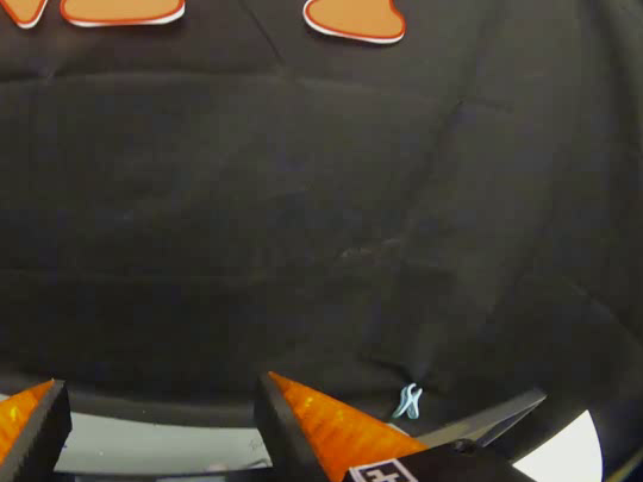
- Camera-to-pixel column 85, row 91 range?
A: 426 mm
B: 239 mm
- A
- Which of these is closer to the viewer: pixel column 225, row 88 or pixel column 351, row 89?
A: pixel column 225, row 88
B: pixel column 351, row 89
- A
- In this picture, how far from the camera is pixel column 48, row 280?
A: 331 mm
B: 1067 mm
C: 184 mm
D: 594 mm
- D
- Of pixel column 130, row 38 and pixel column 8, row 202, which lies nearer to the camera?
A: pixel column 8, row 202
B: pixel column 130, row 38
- B
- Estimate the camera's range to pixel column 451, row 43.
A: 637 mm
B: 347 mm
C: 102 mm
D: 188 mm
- A
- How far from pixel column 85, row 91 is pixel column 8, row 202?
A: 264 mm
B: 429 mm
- A
